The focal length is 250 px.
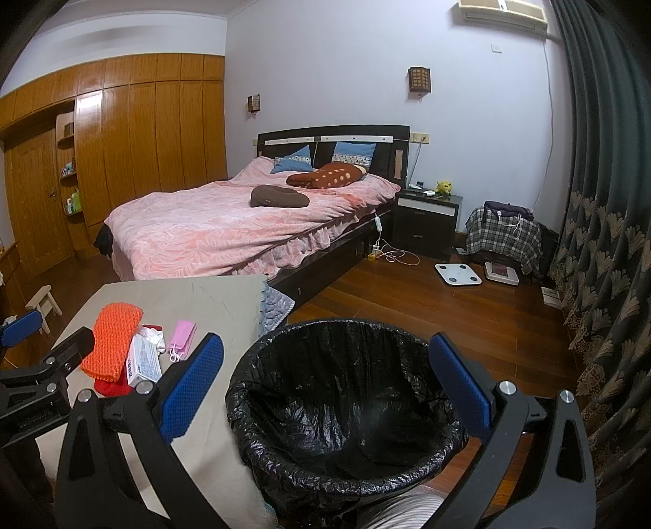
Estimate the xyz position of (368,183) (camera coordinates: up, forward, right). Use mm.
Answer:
(651, 1858, 328)

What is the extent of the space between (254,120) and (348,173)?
6.274 feet

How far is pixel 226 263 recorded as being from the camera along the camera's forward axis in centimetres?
88.4

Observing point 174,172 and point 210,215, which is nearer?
point 210,215

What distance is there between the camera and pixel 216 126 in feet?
9.95

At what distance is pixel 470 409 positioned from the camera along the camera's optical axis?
7.2 cm

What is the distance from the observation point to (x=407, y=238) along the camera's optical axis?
189.3cm

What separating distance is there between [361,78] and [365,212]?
143.3 cm

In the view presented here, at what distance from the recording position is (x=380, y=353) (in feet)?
1.45

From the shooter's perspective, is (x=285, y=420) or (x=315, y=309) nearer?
(x=285, y=420)

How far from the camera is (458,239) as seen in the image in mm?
1890

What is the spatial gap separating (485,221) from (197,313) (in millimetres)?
1851

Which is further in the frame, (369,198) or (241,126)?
(241,126)

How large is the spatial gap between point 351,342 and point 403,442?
0.21 meters

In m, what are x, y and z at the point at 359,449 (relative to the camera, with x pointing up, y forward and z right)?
(-0.329, 0.360, 0.060)

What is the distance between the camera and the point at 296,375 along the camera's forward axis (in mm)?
430

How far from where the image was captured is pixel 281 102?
2.47 metres

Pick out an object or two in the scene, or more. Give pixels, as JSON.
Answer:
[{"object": "dark curtain", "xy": [602, 204]}]
